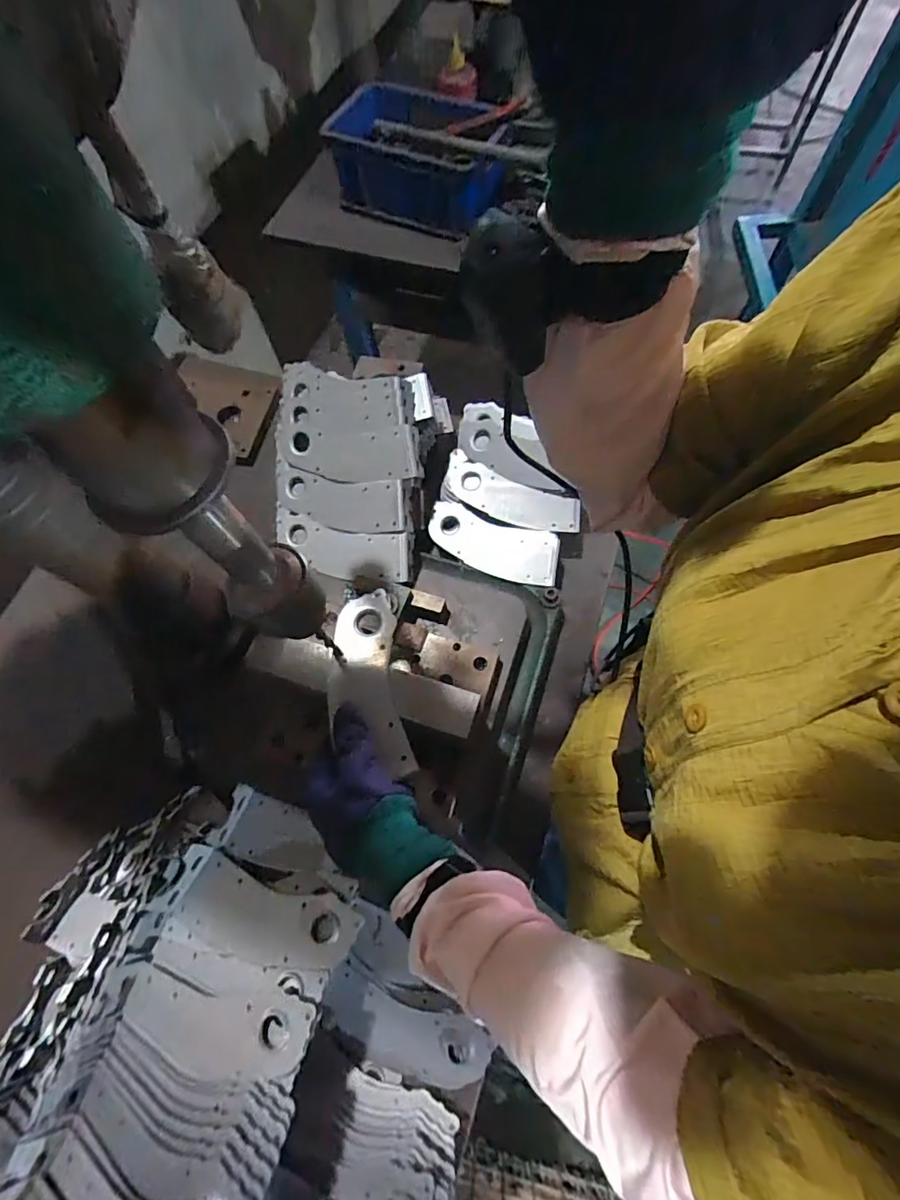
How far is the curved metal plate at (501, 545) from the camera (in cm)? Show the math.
Edge pixels: (428, 524), (557, 567)
True size ≈ 17.6 cm
Apparent size = √((557 − 428)² + (567 − 524)²) = 136 px
Focal length ≈ 510 px
Distance = focal length × true size / apparent size = 510 × 17.6 / 136 = 66.0 cm
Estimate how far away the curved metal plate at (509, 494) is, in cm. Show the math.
Edge pixels: (446, 472), (580, 528)
True size ≈ 19.1 cm
Apparent size = √((580 − 446)² + (528 − 472)²) = 145 px
Distance = focal length × true size / apparent size = 510 × 19.1 / 145 = 67.2 cm
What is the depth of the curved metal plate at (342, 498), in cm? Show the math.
Edge pixels: (276, 490), (409, 512)
True size ≈ 16.9 cm
Apparent size = √((409 − 276)² + (512 − 490)²) = 135 px
Distance = focal length × true size / apparent size = 510 × 16.9 / 135 = 63.8 cm
